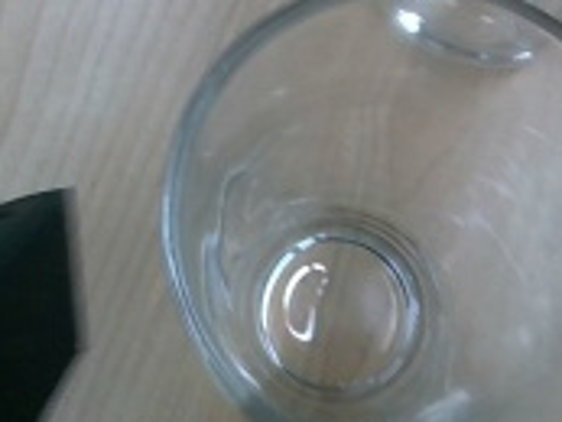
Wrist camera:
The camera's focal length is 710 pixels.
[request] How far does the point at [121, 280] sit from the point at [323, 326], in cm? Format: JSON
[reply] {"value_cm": 5.6}
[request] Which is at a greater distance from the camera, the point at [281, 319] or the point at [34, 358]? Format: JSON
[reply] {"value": "point at [281, 319]"}
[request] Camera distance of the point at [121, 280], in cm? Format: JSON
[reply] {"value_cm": 19.2}
